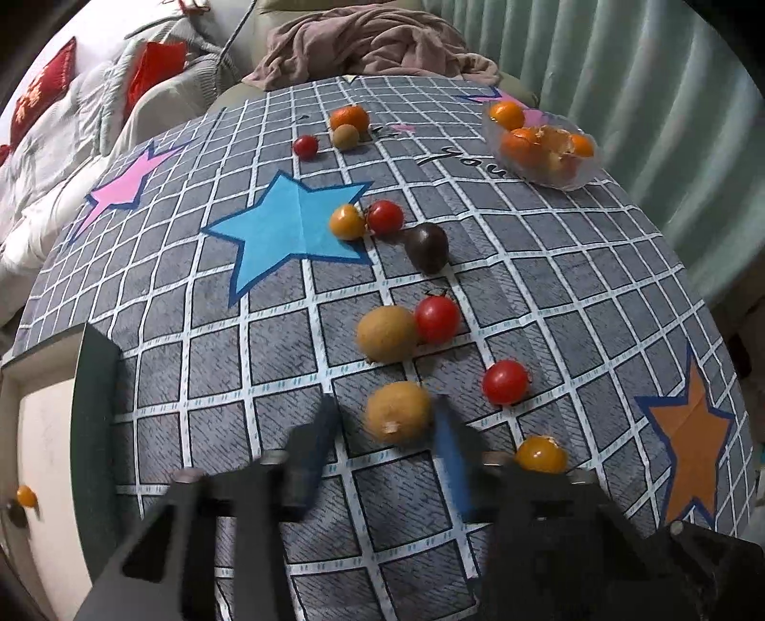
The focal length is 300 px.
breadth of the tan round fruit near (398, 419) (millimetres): 26
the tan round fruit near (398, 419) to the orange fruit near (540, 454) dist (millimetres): 60
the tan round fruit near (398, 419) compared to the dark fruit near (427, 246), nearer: tan round fruit
